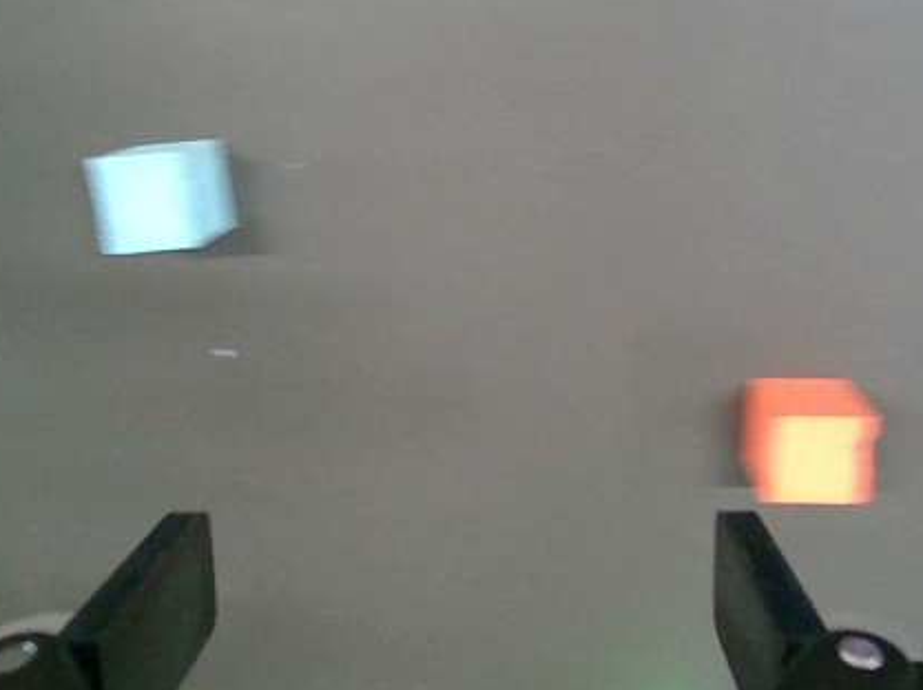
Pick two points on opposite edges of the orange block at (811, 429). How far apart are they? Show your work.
True size ≈ 8.3 cm
Opposite edges: (811, 379), (811, 503)
Size in the image = 503 - 379 = 124 px
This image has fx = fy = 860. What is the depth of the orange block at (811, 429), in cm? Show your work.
Distance = focal length · true size / size in the image = 860 · 8.3 / 124 = 57.6 cm
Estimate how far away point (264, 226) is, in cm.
59.2
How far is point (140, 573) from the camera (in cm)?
12.9
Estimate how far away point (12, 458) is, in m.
0.65
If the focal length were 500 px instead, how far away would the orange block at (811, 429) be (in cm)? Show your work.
Distance = focal length · true size / size in the image = 500 · 8.3 / 124 = 33.5 cm
